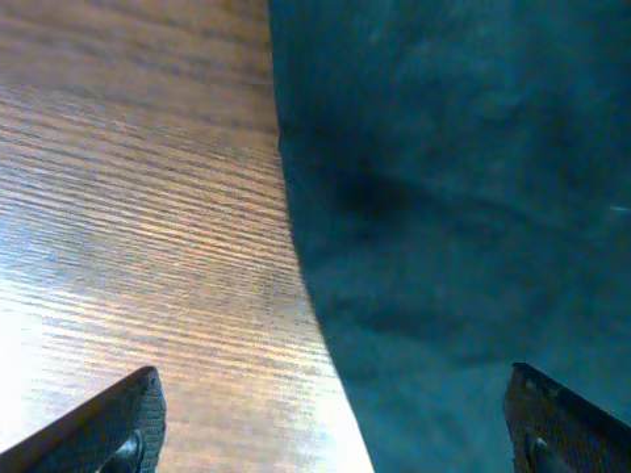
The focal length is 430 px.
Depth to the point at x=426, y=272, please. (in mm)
128 millimetres
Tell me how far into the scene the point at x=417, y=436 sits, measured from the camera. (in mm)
140 millimetres
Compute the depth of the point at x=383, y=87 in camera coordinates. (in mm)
115 millimetres
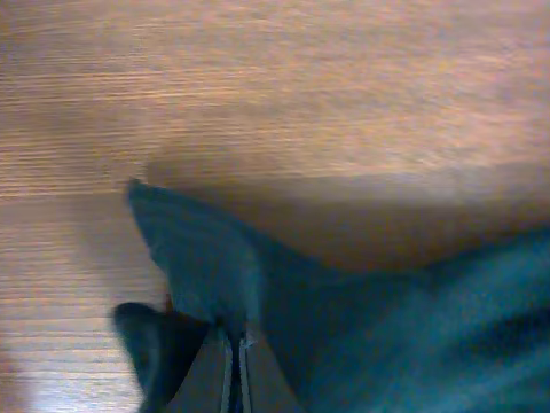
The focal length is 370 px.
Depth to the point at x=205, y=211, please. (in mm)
197 millimetres
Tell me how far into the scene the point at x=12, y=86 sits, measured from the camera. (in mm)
190 millimetres
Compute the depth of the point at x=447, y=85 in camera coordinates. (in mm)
210 millimetres
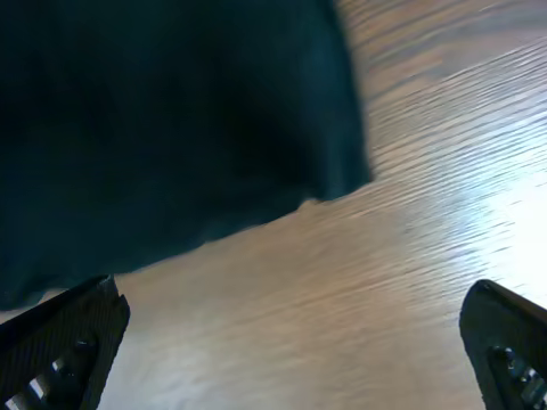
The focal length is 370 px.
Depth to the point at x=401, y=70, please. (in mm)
131 millimetres
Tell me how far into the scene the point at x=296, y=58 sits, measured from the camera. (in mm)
134 millimetres
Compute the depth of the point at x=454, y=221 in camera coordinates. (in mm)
149 millimetres
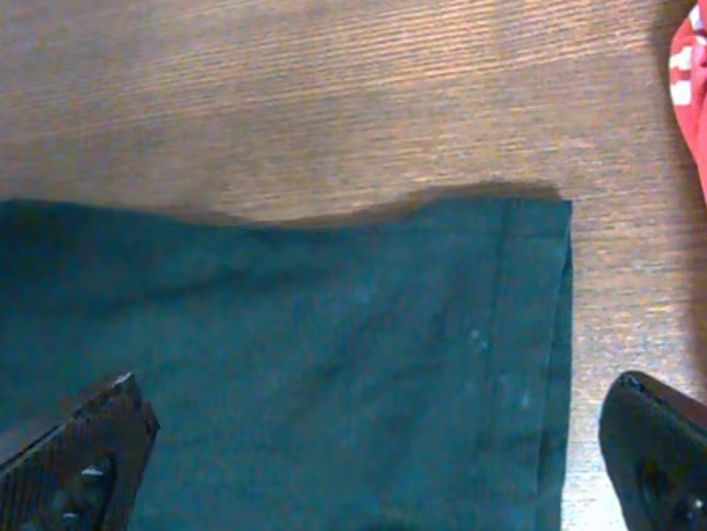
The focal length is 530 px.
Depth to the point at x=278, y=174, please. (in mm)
240 millimetres
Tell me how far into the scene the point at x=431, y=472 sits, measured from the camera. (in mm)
216 millimetres
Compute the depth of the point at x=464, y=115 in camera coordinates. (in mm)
226 millimetres
